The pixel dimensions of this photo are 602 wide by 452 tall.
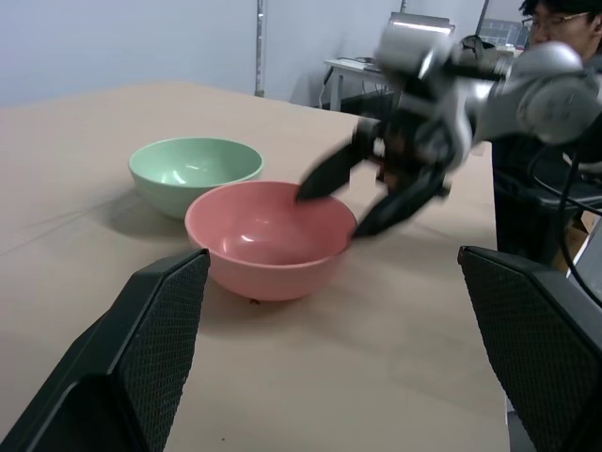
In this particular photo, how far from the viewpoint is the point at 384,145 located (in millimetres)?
280

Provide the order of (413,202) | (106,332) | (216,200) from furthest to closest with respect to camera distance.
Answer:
(216,200) → (413,202) → (106,332)

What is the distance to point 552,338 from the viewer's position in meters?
0.066

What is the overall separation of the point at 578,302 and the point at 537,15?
1221 mm

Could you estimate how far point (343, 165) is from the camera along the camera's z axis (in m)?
0.297

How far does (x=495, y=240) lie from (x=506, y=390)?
1.219ft

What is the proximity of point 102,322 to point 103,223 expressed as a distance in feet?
1.129

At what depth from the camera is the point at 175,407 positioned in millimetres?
75

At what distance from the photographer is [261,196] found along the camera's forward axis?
342 mm

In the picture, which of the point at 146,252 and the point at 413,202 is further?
the point at 146,252

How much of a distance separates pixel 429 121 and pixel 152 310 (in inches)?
9.39

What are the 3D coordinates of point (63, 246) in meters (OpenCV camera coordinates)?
(-0.215, 0.017, 0.332)

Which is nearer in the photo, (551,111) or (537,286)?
(537,286)

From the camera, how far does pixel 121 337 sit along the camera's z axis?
0.197 ft

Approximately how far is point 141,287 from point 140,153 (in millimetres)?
361

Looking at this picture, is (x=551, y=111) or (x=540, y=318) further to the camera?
(x=551, y=111)

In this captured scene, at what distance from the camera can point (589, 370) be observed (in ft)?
0.191

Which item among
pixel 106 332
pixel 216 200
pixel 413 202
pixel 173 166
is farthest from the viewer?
pixel 173 166

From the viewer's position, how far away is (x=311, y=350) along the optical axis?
0.833 feet

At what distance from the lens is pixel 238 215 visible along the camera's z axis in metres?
0.336

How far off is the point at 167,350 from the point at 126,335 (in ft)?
0.045

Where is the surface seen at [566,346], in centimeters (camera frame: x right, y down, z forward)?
(4.5, 2.0, 6.2)

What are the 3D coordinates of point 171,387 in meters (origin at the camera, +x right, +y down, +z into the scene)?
(-0.026, 0.032, 0.073)
